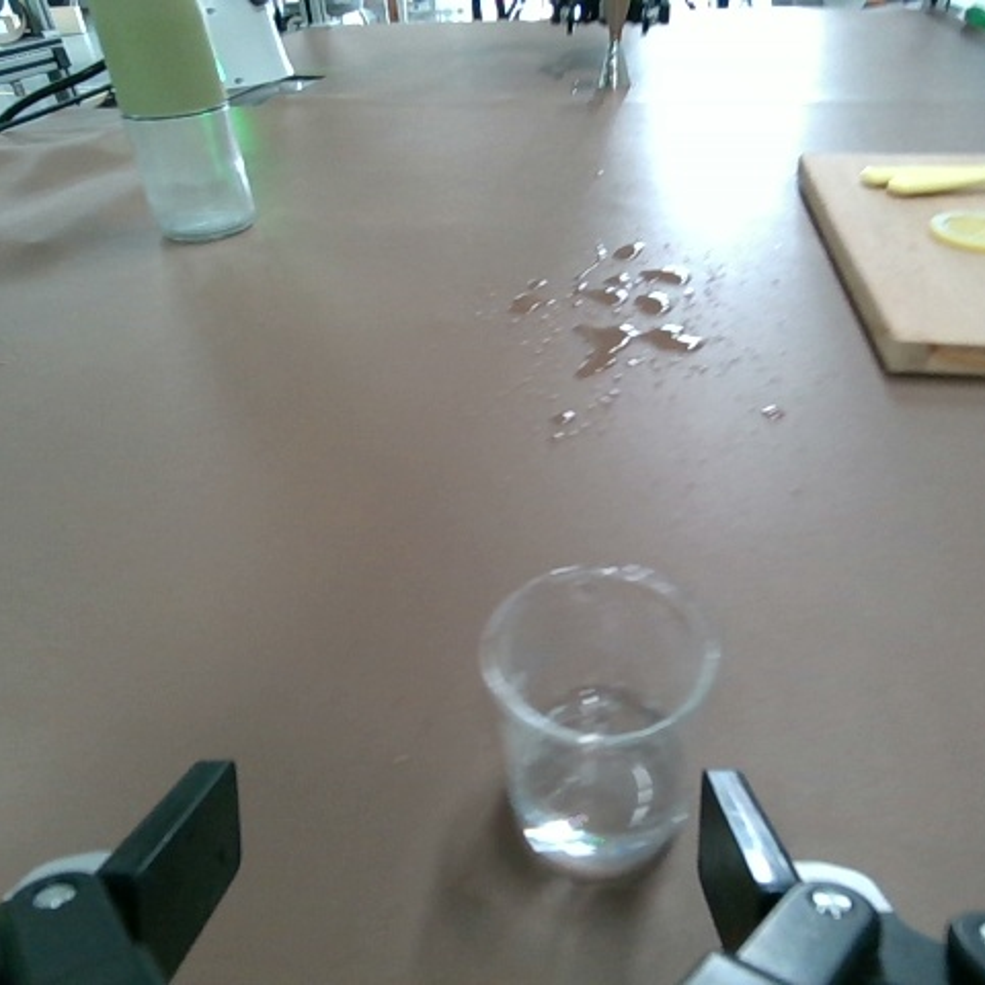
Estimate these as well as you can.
Prompt: Tell me which way, left or right, the TCP should go for the cup @ (598, 655).
Response: right

Prompt: Along the approach axis only, how far from the fingertips to the wooden cutting board @ (944, 308), in inches? Number only.
Response: 9.2

Prompt: Does the wooden cutting board @ (944, 308) lie left or right of the jaws?
Response: right

Prompt: I'd like the distance from the camera to the cup @ (598, 655). Measure in inches. Number only.
Response: 9.5

